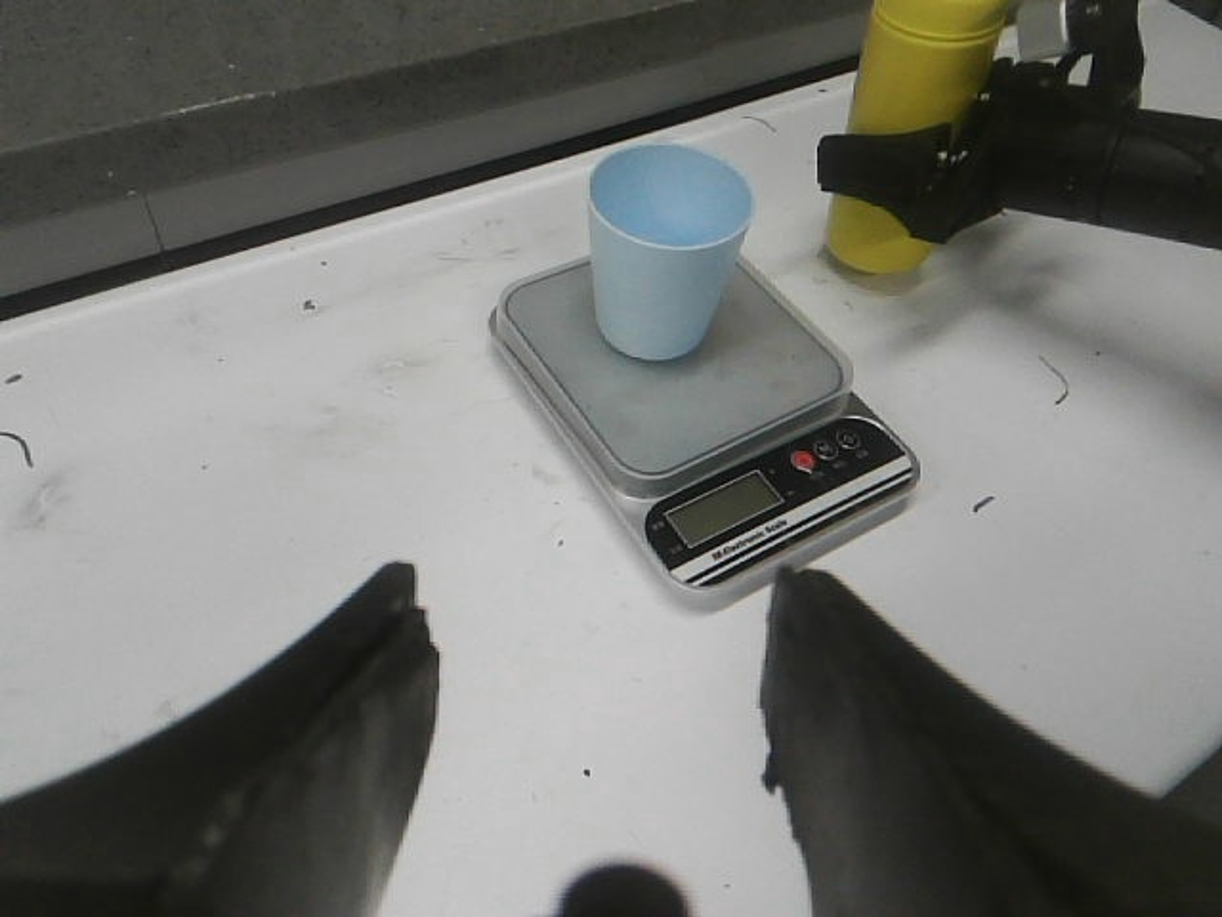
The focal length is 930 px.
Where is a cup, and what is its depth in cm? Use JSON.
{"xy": [673, 205], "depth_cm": 45.0}
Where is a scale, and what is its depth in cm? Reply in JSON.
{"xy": [739, 459], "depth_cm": 44.4}
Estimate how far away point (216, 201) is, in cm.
52.3
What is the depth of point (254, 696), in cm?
8.4
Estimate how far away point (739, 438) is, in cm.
43.8
